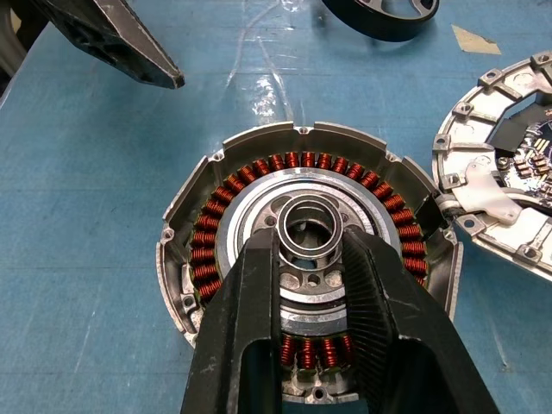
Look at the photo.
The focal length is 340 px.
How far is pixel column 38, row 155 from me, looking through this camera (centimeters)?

16.4 cm

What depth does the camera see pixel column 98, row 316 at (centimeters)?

12.5 cm

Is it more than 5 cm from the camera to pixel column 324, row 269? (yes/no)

Yes

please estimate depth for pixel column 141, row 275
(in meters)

0.133 m

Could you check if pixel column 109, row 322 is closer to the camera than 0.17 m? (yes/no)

Yes

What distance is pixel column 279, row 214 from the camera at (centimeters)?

10.6 cm

